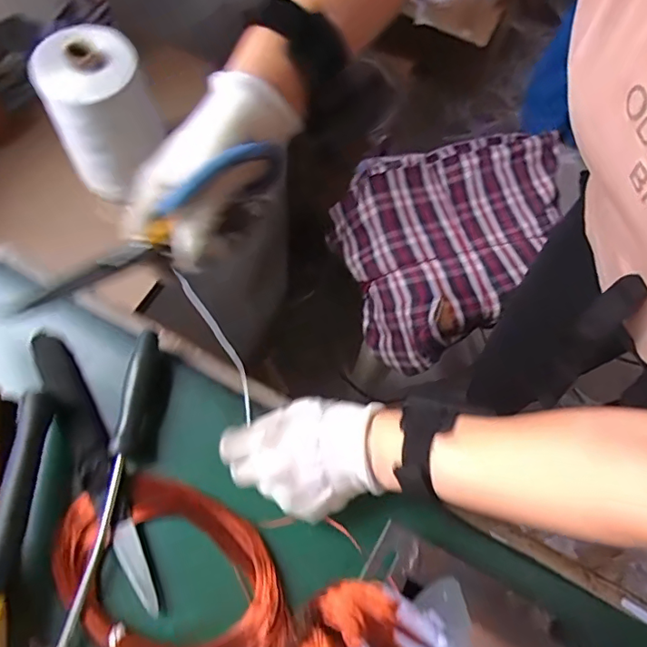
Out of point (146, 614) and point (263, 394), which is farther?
point (263, 394)

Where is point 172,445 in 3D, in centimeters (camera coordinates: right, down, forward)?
(-12.0, 9.9, 40.4)

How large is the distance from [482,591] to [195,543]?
21.2 centimetres

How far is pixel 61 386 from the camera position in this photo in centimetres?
39.8

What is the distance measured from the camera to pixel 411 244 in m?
0.819

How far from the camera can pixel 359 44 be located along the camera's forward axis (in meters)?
0.342

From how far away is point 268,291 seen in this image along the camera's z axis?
4.202ft

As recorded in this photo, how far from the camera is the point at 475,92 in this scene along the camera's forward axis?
1.851 meters

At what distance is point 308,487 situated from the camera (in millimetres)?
345

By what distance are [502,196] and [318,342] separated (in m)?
0.630

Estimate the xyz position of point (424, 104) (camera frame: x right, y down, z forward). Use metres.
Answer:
(0.343, -0.733, 1.754)

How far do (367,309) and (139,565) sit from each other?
0.610 metres

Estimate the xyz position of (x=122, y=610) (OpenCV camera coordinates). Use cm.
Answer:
(-14.3, 20.5, 35.2)

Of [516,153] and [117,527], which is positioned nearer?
[117,527]

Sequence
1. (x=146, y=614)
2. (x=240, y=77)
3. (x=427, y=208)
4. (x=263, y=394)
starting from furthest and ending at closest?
(x=427, y=208), (x=263, y=394), (x=146, y=614), (x=240, y=77)

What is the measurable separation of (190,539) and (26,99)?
64.9 cm

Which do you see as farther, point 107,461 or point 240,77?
point 107,461

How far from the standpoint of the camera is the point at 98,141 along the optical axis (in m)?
0.582

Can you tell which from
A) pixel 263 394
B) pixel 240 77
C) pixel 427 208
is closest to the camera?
pixel 240 77

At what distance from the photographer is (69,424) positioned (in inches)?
15.31

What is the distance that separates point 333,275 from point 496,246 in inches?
22.06

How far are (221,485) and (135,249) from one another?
0.639 ft

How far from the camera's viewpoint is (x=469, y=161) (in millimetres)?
864
